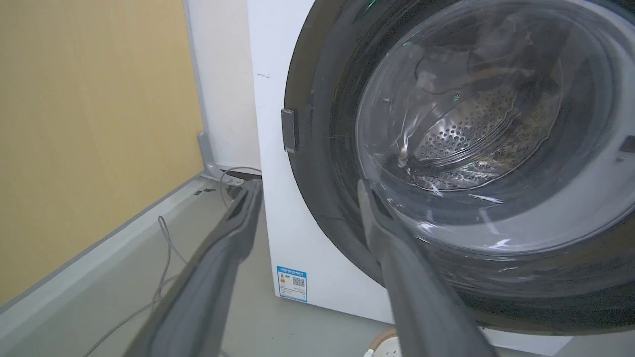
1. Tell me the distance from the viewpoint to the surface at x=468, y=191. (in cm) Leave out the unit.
38.8
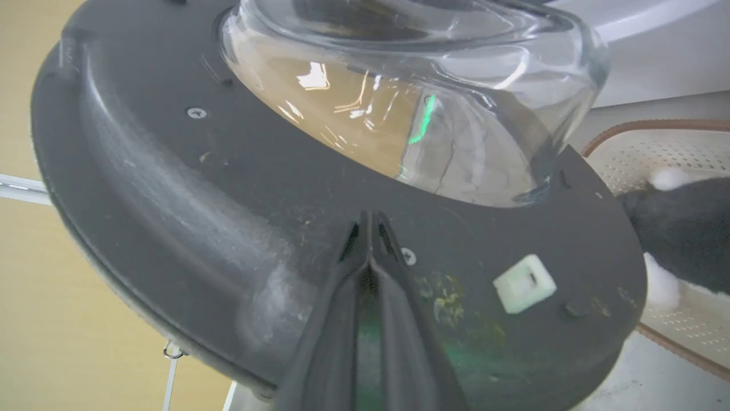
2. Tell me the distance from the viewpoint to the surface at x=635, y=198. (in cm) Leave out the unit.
37.2
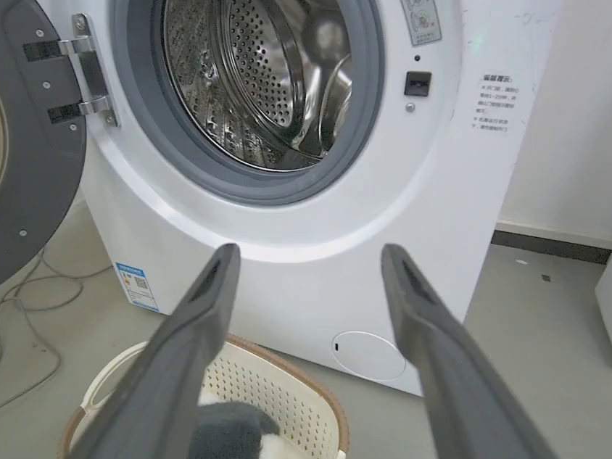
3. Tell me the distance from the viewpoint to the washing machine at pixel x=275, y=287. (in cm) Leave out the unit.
53.3
